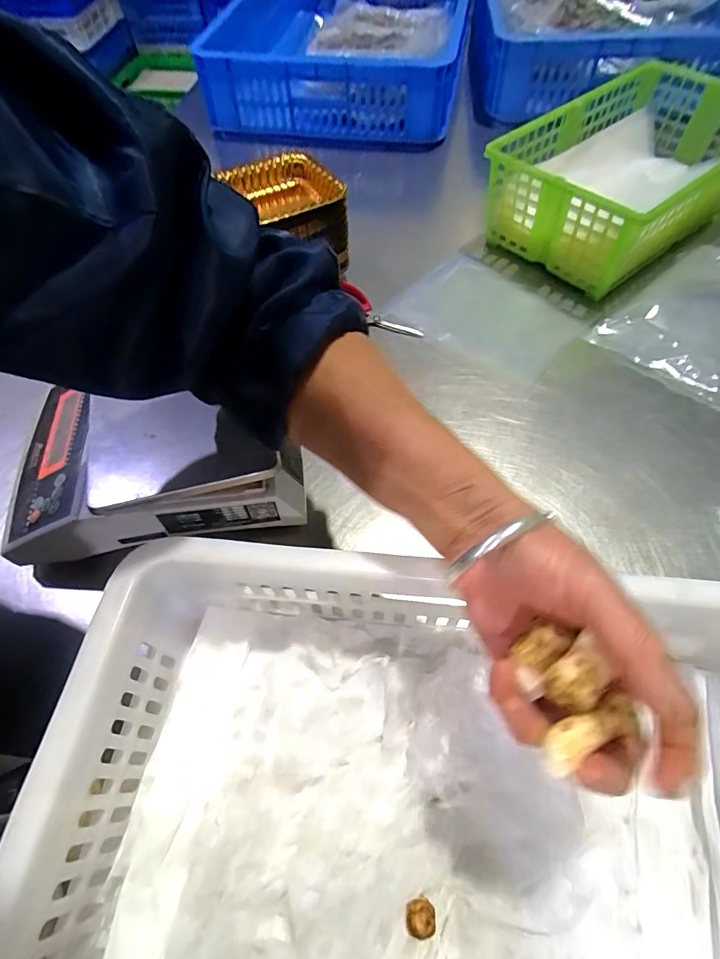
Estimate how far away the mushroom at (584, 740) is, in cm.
19.1
